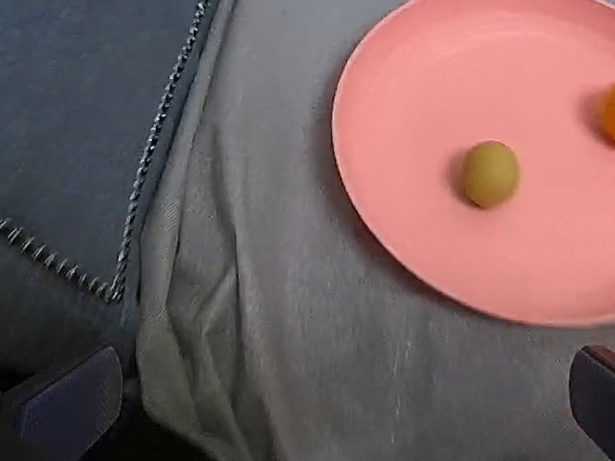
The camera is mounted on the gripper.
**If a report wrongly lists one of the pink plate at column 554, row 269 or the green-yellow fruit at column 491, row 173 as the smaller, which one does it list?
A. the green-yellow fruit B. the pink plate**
B

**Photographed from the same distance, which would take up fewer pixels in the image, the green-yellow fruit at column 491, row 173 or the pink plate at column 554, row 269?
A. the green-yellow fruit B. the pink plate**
A

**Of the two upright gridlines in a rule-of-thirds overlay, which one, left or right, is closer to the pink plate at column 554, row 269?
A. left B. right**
B

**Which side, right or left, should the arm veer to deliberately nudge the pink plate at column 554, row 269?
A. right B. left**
A

